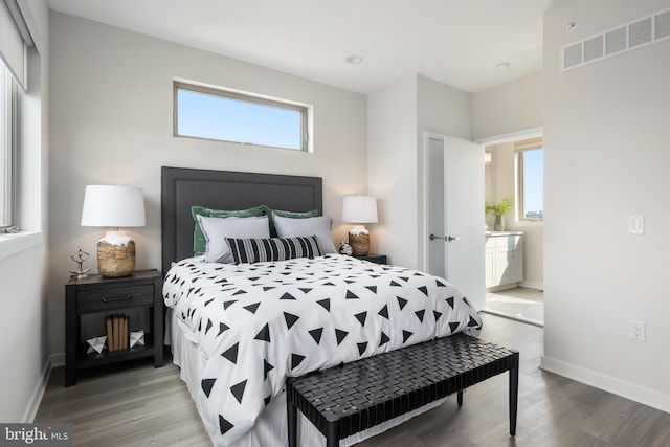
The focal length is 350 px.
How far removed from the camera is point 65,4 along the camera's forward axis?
261 centimetres

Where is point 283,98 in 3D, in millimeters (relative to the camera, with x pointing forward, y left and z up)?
(3793, 563, 1353)

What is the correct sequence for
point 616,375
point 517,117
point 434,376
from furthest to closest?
point 517,117 → point 616,375 → point 434,376

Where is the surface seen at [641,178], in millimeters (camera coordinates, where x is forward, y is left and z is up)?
(2223, -1948, 286)

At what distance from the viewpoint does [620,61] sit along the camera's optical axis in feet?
7.60

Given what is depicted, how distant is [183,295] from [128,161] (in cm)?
147

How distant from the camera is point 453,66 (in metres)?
3.62

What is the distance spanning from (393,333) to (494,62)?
3.08m

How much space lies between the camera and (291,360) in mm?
1528

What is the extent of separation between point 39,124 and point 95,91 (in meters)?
0.75

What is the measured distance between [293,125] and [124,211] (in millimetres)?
2062

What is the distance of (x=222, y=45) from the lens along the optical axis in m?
3.20

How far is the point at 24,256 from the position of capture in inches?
74.7

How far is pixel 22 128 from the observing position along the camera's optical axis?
2.21 metres

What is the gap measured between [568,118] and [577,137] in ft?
0.52

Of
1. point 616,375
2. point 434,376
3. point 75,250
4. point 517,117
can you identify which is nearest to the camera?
point 434,376

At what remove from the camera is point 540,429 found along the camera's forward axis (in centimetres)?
189

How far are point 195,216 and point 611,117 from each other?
3.23 meters

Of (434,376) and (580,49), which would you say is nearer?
(434,376)

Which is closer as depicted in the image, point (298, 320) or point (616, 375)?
point (298, 320)

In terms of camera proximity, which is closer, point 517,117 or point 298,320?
point 298,320

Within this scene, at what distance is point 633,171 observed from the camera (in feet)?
7.39

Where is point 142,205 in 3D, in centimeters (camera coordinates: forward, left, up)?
(274, 151, 14)
